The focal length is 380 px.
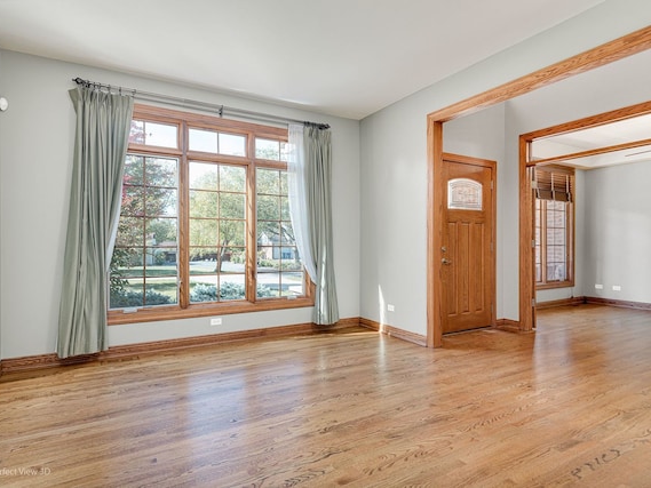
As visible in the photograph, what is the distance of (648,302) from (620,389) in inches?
199

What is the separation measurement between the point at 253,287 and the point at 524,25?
3.94 metres

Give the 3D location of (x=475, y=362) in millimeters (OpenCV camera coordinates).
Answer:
(1500, 1189, 3773)

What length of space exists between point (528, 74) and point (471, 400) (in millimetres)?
2771

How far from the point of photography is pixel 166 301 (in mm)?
4491

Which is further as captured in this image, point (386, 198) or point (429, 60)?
point (386, 198)

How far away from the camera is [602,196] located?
7385 mm

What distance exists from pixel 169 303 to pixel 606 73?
5574mm

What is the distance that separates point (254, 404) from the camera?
287 centimetres

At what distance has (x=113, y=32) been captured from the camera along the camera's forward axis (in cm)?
333

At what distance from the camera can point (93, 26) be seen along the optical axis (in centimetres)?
324

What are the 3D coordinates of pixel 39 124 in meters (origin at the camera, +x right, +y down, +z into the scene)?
(-2.74, -1.16, 3.79)

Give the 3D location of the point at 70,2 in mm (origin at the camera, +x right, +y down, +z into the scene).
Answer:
(-1903, -1805, 2941)

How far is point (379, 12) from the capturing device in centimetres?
295

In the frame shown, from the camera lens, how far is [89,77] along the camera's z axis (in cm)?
399

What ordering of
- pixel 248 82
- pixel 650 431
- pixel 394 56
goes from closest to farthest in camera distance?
pixel 650 431
pixel 394 56
pixel 248 82

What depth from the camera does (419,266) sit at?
15.0 ft

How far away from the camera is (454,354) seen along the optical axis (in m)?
4.06

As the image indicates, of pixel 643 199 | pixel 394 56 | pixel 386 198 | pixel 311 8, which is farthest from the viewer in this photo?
pixel 643 199

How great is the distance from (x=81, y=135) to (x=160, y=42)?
4.08 ft

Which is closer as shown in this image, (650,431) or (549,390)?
(650,431)

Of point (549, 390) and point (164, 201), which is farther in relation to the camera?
point (164, 201)

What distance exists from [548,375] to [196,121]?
4.54 meters
